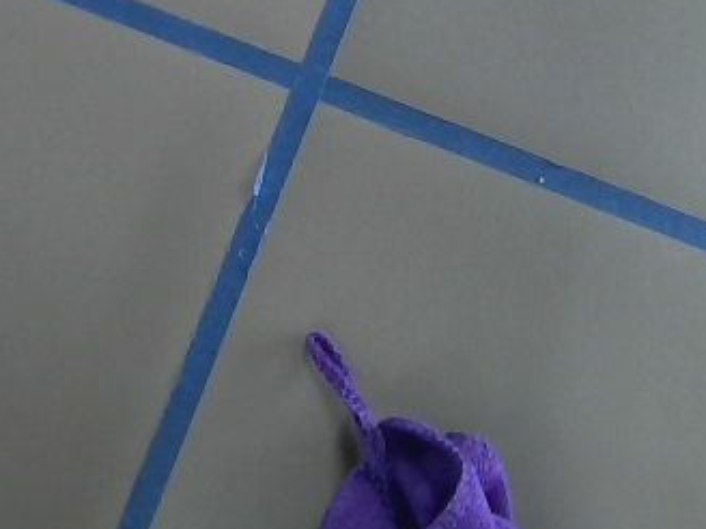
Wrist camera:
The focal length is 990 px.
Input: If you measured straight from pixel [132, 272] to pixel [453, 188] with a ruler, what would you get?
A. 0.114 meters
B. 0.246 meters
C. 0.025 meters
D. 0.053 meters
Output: A. 0.114 meters
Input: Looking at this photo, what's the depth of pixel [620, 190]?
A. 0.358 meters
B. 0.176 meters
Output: A. 0.358 meters
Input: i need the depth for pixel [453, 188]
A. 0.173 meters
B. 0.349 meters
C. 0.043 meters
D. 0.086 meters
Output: B. 0.349 meters
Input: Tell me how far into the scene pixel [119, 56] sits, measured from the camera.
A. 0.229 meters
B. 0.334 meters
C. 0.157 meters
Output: B. 0.334 meters
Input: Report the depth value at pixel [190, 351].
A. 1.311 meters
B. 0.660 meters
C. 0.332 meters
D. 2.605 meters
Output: C. 0.332 meters
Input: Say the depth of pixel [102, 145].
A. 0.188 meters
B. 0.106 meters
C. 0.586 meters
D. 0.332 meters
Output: D. 0.332 meters
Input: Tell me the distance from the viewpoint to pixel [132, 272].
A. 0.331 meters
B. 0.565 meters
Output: A. 0.331 meters
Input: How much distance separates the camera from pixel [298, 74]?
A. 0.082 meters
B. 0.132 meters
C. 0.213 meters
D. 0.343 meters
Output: D. 0.343 meters
